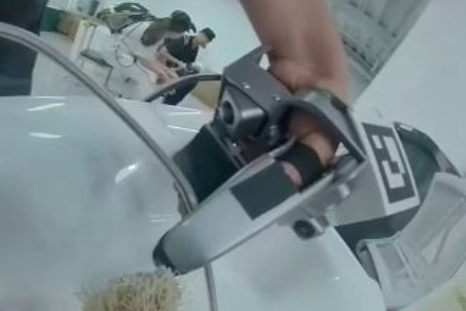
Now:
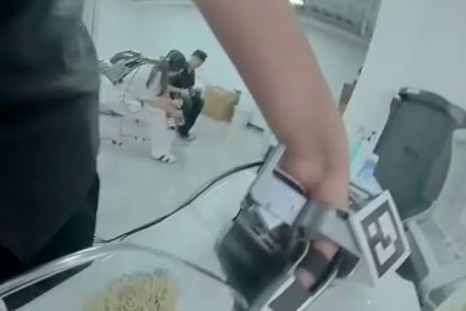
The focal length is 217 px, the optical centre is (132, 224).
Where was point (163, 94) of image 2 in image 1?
[159, 59]
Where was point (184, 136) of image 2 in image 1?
[171, 106]
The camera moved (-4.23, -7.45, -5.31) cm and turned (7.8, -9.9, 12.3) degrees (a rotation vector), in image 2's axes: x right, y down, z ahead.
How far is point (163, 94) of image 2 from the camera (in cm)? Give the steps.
Same point in image 1: (159, 59)
Lens distortion: too large to triangulate
Depth by eye ≈ 180.5 cm
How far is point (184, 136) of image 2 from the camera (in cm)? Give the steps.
Same point in image 1: (171, 106)
Lens distortion: too large to triangulate
Depth by eye ≈ 261.7 cm
